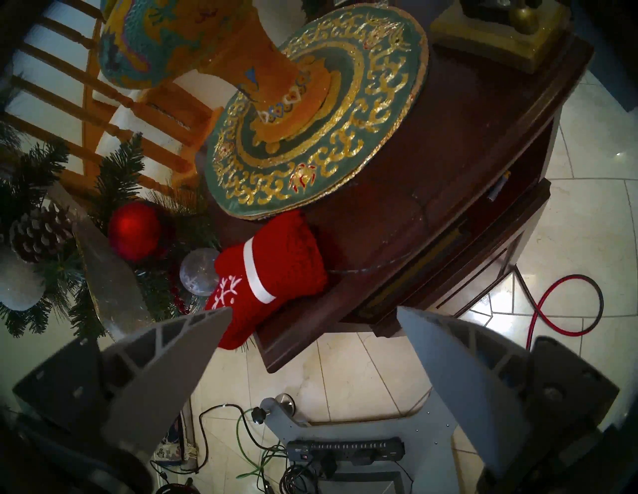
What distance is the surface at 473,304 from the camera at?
It's 62.2 cm away.

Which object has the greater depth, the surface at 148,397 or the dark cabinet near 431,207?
Farther: the dark cabinet near 431,207

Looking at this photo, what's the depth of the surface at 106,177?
It's 26.5 cm away.

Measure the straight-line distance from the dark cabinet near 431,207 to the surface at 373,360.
Around 77.3 cm, point to point.

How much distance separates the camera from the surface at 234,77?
It's roughly 17.5 cm from the lens.

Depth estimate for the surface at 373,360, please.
That's 77.4 cm.

